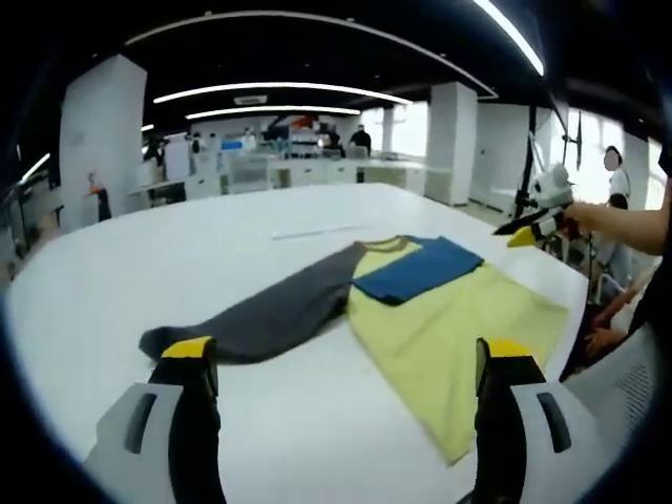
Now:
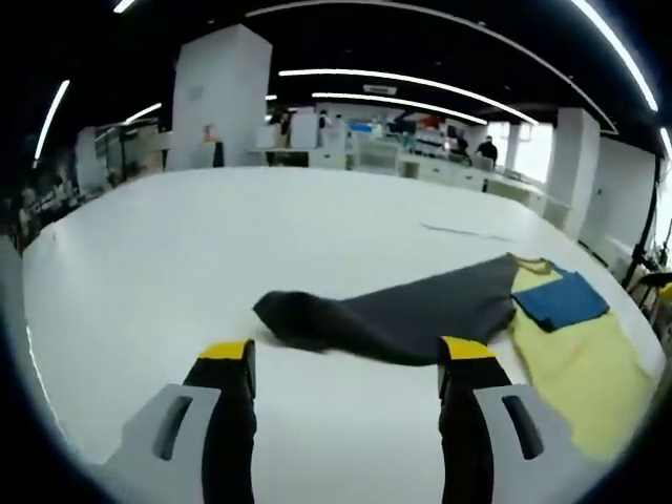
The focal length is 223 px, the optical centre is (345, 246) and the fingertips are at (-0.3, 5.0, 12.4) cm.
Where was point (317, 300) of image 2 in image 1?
[175, 331]
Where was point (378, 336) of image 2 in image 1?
[226, 351]
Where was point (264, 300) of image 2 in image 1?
[143, 339]
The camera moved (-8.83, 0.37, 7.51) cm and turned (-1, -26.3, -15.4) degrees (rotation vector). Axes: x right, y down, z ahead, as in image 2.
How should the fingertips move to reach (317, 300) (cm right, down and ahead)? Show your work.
Match in image 1: (175, 331)
Lens distortion: too large to triangulate
Estimated depth: about 19.2 cm
Right of the camera: about -2.5 cm
Down from the camera: about 4.8 cm
From the fingertips = (right, down, depth) - fingertips = (-2.5, 4.8, 19.2) - (-0.3, 5.0, 12.4) = (-2.2, -0.2, 6.8) cm
Between the fingers? no
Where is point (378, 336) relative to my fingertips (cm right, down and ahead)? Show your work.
Match in image 1: (226, 351)
Lens distortion: too large to triangulate
Estimated depth: about 19.4 cm
Right of the camera: about 3.1 cm
Down from the camera: about 8.3 cm
From the fingertips = (right, down, depth) - fingertips = (3.1, 8.3, 19.4) - (-0.3, 5.0, 12.4) = (3.4, 3.3, 7.0) cm
Between the fingers? no
